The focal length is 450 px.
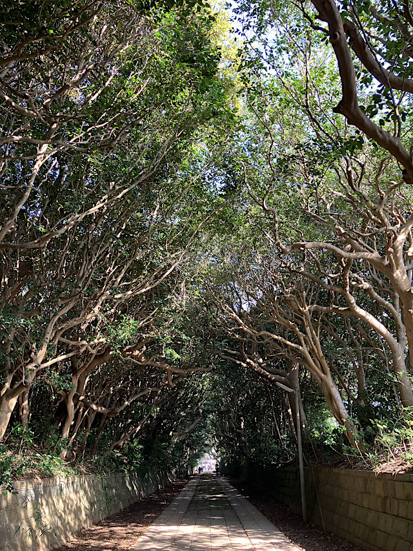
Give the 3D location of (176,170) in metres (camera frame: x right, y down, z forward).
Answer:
(-0.63, -2.21, 9.47)

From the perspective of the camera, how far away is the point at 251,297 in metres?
13.2

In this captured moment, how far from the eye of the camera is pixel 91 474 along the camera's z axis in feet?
38.2

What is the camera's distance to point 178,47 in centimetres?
720

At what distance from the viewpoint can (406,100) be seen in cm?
841

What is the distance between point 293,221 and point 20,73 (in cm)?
696

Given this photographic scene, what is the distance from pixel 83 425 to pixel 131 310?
5.14 m

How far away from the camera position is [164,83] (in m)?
7.41

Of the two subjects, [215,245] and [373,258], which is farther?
[215,245]

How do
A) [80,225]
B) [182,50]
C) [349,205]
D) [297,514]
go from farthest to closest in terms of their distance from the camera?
[297,514] → [349,205] → [80,225] → [182,50]

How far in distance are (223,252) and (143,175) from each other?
6.00 metres

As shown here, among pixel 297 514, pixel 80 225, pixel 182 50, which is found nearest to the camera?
pixel 182 50

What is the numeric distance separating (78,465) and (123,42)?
9.64m

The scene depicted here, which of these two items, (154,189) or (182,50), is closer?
(182,50)

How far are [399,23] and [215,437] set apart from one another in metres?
50.1

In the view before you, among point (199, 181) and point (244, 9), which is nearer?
point (244, 9)

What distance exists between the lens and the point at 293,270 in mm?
9250

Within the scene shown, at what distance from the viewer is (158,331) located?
35.5 ft

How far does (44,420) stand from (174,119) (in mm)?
7784

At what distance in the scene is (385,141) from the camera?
3.56 m

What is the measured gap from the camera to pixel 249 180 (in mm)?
10406

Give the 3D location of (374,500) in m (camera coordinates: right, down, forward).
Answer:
(2.88, 3.85, 7.66)

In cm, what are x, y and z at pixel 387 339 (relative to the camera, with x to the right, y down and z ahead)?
(364, 129, 902)
